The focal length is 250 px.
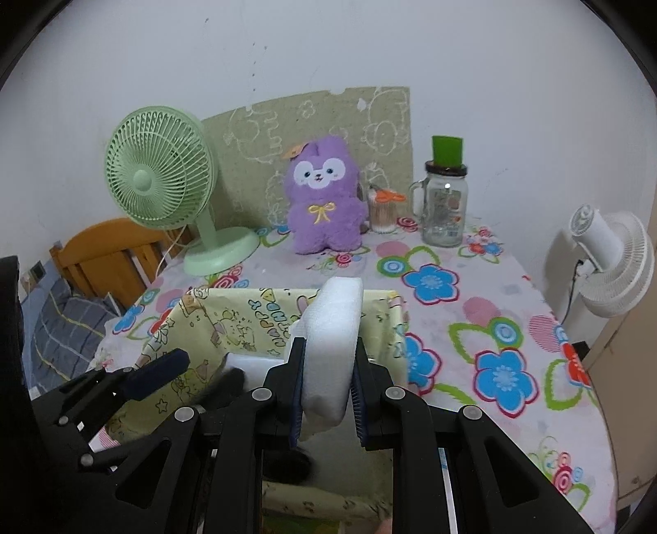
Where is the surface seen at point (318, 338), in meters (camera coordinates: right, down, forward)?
(-0.003, 0.023, 0.100)

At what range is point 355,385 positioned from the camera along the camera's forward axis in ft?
0.289

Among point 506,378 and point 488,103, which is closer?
point 506,378

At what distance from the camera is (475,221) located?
469 mm

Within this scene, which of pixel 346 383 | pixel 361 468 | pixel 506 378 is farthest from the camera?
pixel 506 378

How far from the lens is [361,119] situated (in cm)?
41.5

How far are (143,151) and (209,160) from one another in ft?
0.354

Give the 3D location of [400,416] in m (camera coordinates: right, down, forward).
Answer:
(0.022, 0.040, 0.065)

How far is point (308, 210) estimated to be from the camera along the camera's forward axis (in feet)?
1.338

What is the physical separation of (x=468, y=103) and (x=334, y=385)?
1.820ft

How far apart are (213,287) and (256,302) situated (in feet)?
0.766

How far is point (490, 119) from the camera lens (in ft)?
1.189

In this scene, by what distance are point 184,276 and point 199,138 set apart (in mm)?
271

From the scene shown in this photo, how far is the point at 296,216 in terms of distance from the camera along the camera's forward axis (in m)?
0.419

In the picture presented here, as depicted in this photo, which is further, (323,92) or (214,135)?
(214,135)

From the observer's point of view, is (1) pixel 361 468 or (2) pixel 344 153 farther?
(2) pixel 344 153

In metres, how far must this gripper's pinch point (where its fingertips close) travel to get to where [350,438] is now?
0.109

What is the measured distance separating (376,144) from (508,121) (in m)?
0.313

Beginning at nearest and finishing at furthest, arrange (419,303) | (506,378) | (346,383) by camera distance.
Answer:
(346,383) → (506,378) → (419,303)

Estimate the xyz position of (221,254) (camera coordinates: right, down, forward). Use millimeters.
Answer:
(-197, -50, 446)

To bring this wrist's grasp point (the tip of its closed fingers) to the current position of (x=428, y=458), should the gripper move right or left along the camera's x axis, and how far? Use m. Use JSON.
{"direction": "right", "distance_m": 0.024}

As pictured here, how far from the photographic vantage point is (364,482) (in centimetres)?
14.7

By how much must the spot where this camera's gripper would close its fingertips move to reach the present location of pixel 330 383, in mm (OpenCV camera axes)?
(0, 4, -34)

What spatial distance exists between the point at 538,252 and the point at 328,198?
0.603 metres

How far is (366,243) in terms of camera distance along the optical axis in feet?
1.453

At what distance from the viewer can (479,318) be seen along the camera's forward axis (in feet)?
0.877

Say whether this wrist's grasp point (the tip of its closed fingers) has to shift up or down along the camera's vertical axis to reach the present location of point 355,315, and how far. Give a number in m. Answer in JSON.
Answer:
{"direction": "up", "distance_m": 0.022}
